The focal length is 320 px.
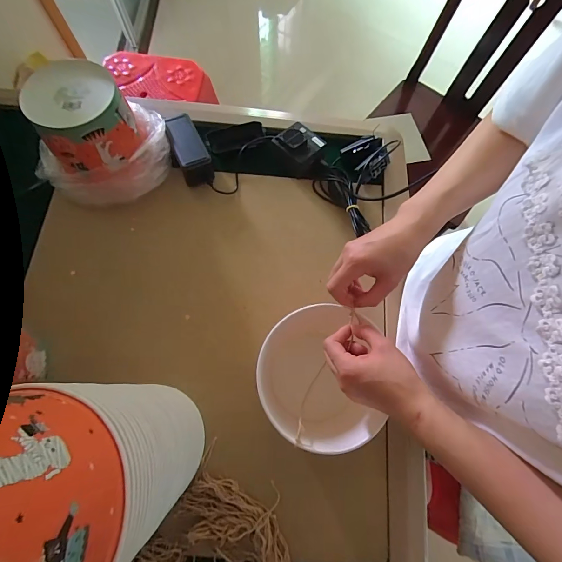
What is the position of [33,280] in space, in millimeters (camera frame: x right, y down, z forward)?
(-390, 0, 509)

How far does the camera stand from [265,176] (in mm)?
605

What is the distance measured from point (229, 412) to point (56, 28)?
146.9 cm

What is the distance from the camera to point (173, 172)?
59.6cm

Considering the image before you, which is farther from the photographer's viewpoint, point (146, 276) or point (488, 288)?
point (146, 276)

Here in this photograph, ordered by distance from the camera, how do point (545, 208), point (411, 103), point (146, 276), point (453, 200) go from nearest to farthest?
1. point (545, 208)
2. point (453, 200)
3. point (146, 276)
4. point (411, 103)

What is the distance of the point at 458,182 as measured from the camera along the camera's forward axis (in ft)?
1.105

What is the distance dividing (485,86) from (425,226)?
1.001 m

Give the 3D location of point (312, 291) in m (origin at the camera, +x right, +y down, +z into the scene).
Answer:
(0.054, 0.017, 0.559)

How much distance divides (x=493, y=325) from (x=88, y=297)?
55.2cm

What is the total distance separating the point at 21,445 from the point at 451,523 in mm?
926

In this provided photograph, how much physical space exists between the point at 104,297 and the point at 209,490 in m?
0.333

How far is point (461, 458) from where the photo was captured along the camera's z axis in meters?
0.288

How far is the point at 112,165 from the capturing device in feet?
1.690

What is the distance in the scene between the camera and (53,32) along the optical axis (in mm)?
1154

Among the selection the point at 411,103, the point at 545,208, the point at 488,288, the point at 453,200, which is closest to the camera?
the point at 545,208

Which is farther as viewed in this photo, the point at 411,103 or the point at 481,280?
the point at 411,103

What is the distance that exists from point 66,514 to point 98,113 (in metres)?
0.477

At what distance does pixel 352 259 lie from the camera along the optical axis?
13.69 inches

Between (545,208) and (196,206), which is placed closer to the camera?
(545,208)

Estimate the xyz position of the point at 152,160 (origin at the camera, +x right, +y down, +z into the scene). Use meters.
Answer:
(-0.219, -0.206, 0.552)

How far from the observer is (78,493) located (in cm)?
18.0

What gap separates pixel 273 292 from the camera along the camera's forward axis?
558 millimetres
